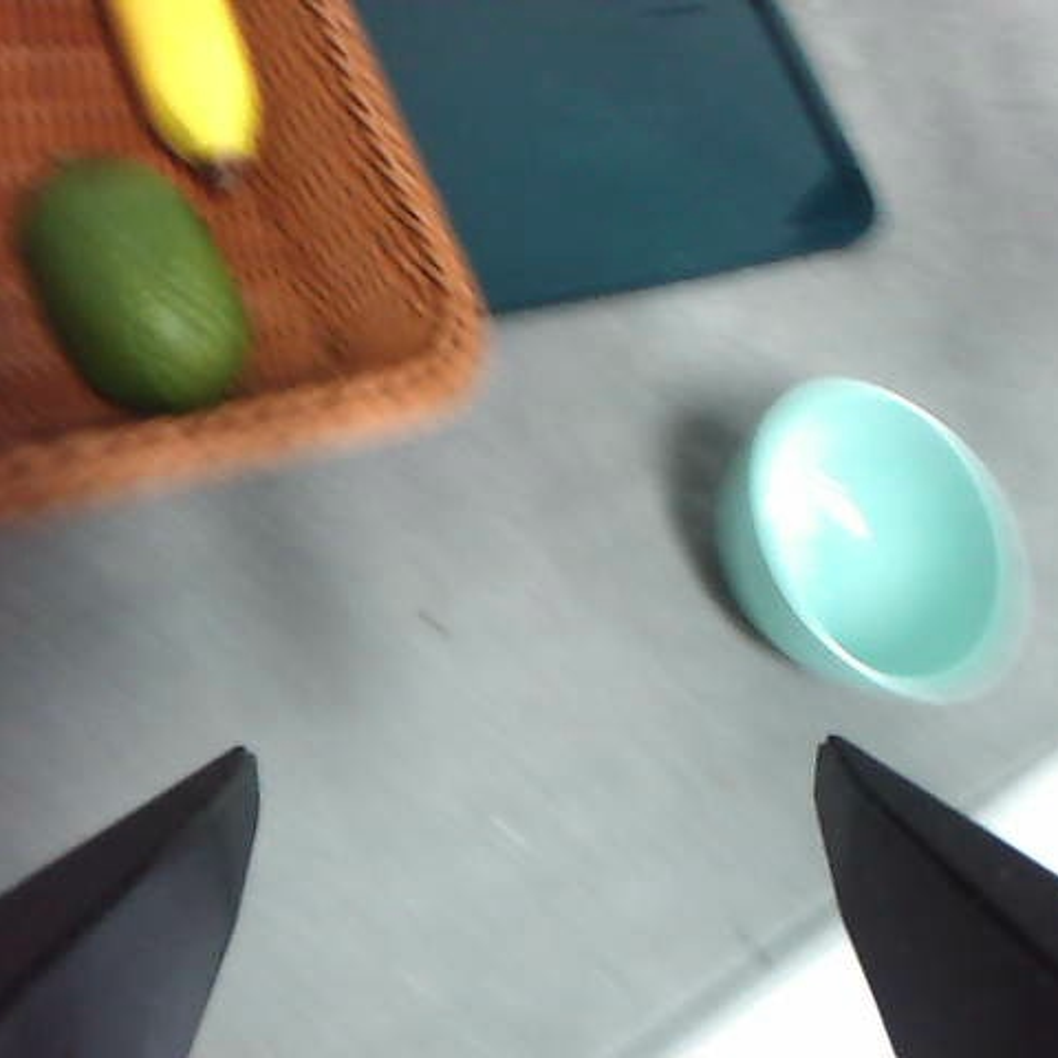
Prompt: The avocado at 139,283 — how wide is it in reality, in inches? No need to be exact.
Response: 2

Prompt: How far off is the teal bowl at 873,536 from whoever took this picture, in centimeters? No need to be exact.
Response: 44

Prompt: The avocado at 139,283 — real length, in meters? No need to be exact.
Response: 0.08

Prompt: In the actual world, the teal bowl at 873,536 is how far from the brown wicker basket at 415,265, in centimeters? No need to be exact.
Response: 23

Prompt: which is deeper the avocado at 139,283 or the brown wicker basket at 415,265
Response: brown wicker basket

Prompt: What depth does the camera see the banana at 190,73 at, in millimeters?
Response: 327

